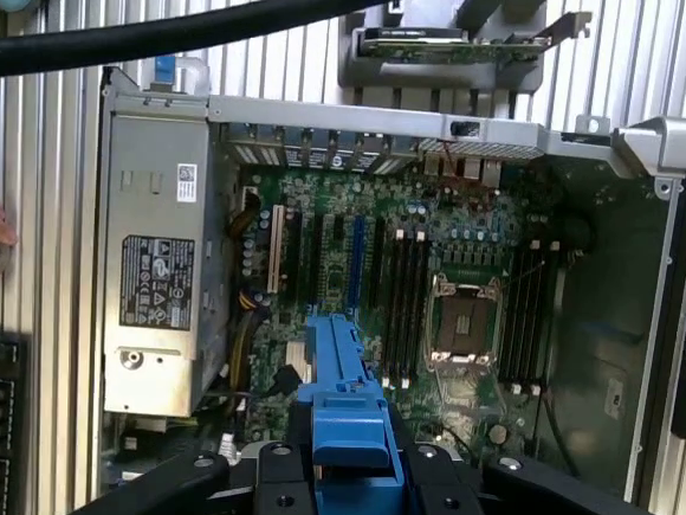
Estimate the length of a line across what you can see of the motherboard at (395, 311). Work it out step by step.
Actual size ≈ 31.2 cm
Endpoints: (240, 308), (546, 315)
Size in pixels = √((546 − 240)² + (315 − 308)²) = 306 px
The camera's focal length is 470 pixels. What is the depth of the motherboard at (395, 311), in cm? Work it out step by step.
Depth = focal length × actual size ÷ size in pixels = 470 × 31.2 ÷ 306 = 47.9 cm
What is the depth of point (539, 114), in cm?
47.8
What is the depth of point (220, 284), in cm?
40.0
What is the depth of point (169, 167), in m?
0.316
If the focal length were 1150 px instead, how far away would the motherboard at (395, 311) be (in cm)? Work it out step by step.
Depth = focal length × actual size ÷ size in pixels = 1150 × 31.2 ÷ 306 = 117.3 cm
